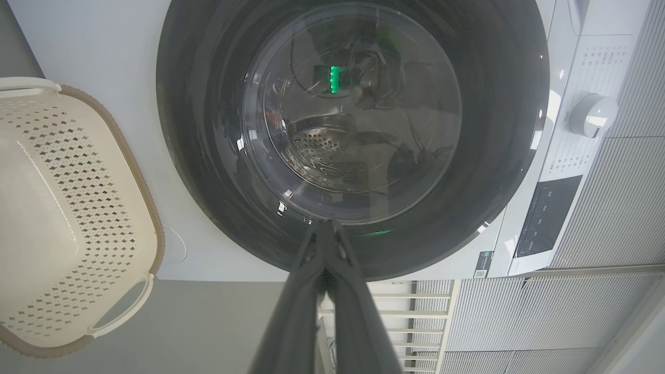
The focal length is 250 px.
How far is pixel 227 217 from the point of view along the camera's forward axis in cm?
40.1

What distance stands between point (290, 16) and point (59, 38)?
1.066 feet

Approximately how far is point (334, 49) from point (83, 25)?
33.5 cm

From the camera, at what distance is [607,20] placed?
301mm

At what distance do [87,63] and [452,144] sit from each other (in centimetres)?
53.0

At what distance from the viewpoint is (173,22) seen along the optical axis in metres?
0.291

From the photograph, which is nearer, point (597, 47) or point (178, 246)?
point (597, 47)

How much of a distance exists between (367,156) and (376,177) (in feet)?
0.124

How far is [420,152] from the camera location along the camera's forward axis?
385mm

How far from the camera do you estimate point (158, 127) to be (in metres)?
0.372

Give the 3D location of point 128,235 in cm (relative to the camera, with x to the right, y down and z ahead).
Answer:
(-33.4, 5.8, 41.1)

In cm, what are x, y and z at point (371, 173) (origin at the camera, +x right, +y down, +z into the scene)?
(6.2, -4.3, 41.5)

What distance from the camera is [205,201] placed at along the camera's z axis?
1.278ft

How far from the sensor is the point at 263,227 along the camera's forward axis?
0.417 metres

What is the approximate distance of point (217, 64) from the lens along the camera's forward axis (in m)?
0.320

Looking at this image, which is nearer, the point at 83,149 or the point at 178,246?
the point at 83,149

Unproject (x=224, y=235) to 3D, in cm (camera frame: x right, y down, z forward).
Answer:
(-19.3, 6.4, 45.7)

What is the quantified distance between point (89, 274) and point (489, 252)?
2.260 ft

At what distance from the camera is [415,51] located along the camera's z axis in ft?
1.078

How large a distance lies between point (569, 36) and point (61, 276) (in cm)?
80.5
